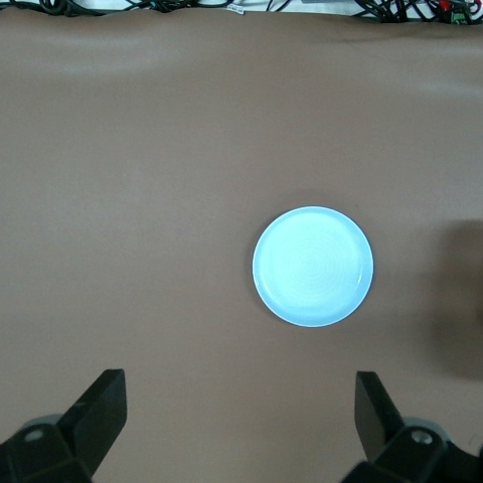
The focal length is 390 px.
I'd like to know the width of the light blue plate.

I'd put it at 186 mm.

